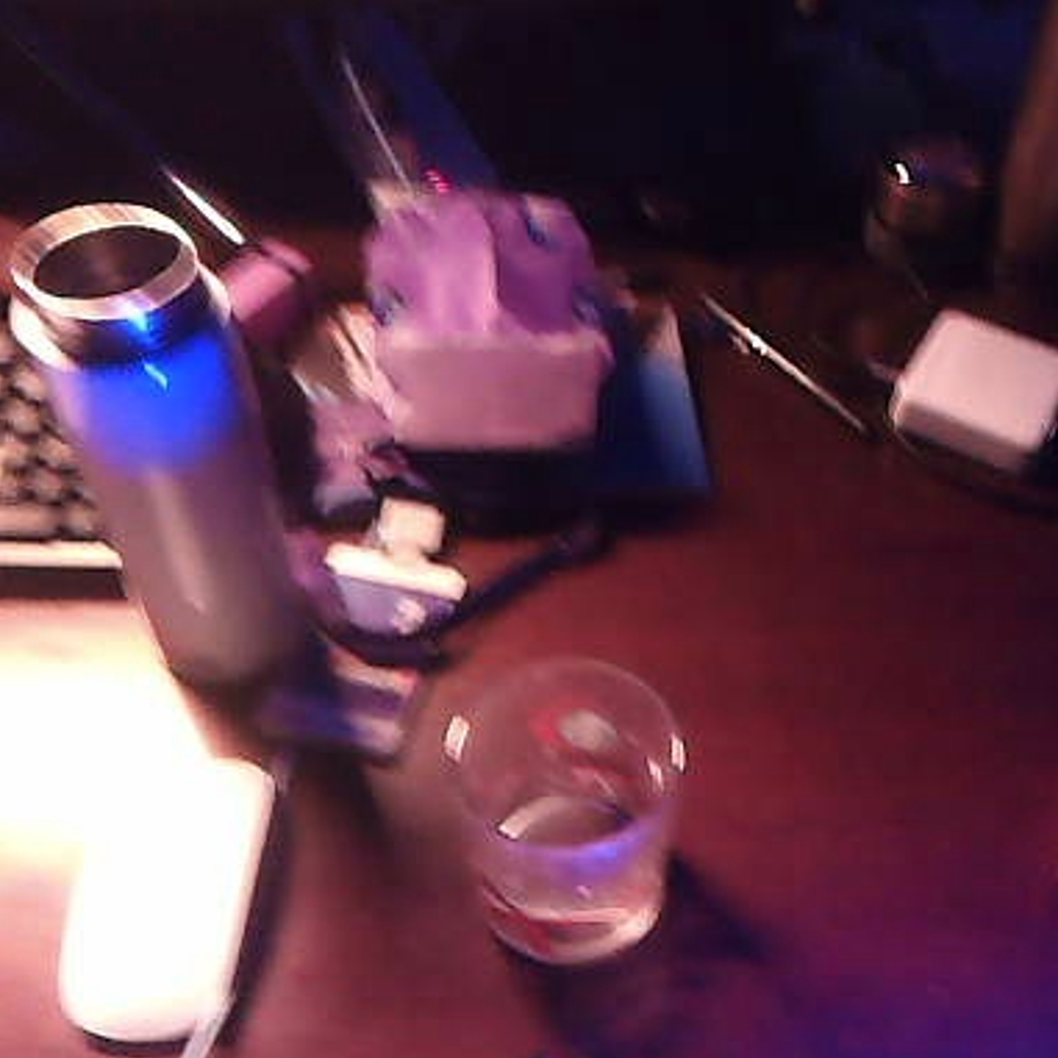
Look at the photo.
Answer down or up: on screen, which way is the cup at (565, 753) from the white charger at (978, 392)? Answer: down
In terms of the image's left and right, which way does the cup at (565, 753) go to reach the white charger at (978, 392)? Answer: right
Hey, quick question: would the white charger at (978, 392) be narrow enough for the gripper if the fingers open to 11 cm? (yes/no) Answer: yes
